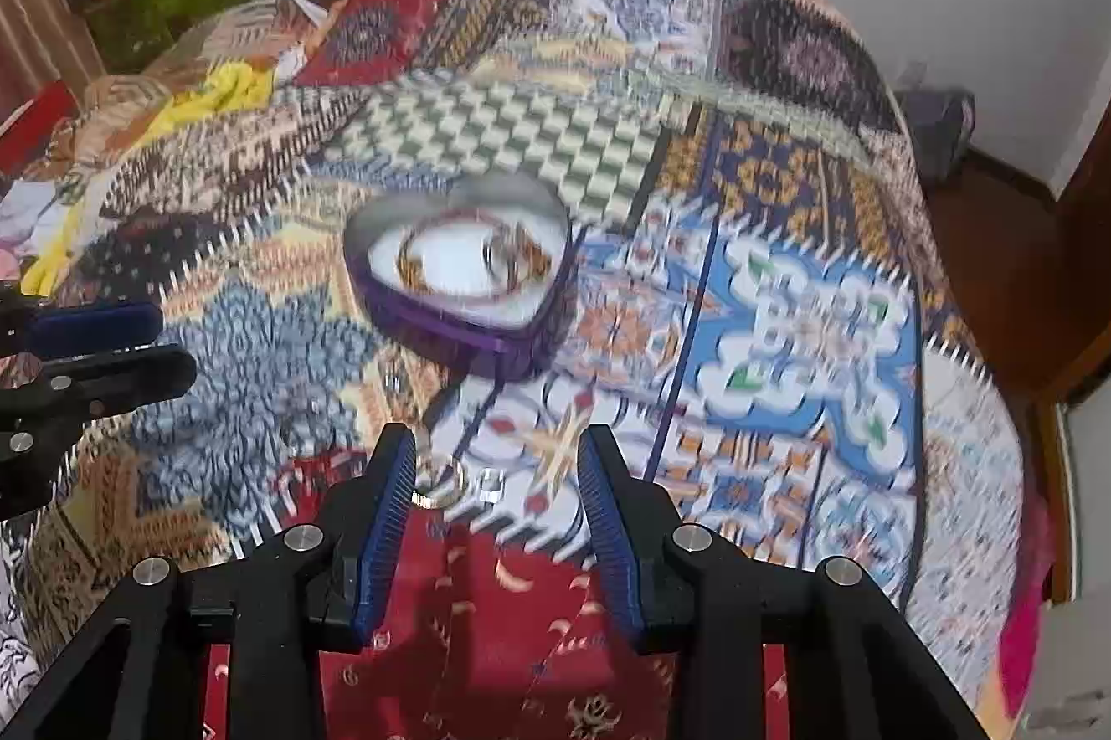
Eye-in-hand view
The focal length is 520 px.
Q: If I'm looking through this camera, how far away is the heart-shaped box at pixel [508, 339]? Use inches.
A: It's 7.4 in away.
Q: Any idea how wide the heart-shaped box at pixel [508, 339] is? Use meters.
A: Probably around 0.089 m.
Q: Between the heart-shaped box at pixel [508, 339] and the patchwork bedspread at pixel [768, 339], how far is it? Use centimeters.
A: That's roughly 12.5 cm.
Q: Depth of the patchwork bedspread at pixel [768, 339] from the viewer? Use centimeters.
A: Depth: 21.5 cm.
